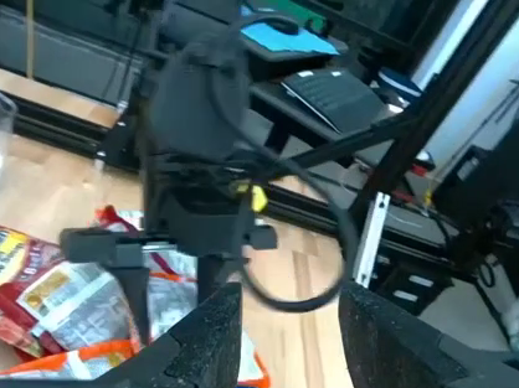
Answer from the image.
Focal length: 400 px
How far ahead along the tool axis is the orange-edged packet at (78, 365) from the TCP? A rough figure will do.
~17cm

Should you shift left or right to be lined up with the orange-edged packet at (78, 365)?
Left

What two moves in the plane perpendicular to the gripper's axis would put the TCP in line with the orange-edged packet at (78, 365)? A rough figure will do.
Left by 15cm, down by 16cm

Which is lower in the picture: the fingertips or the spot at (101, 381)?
The spot at (101, 381)

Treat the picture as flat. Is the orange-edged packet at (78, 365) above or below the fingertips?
Below

